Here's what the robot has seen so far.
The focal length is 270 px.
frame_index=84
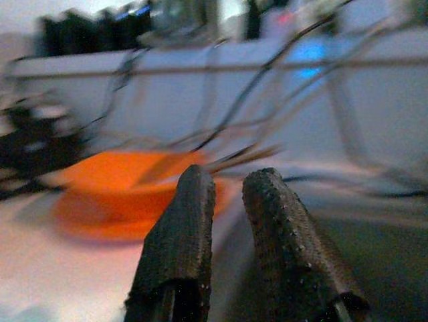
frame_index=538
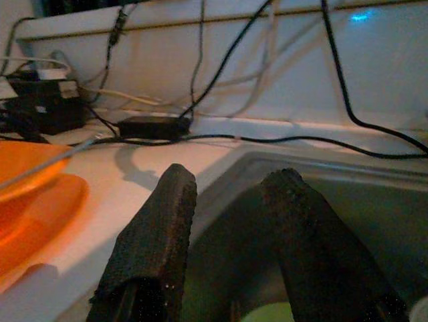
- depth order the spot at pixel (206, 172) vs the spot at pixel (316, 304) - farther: the spot at pixel (206, 172)
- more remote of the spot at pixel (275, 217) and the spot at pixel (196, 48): the spot at pixel (196, 48)
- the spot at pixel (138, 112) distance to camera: 546 millimetres
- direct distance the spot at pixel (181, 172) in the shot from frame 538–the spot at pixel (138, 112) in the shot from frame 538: 479 millimetres
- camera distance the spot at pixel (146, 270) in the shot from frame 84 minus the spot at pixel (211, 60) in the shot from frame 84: -387 millimetres
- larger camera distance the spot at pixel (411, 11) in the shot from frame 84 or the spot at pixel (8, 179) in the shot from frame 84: the spot at pixel (8, 179) in the shot from frame 84
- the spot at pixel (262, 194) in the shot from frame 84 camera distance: 84 millimetres
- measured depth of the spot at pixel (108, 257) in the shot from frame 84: 249 millimetres
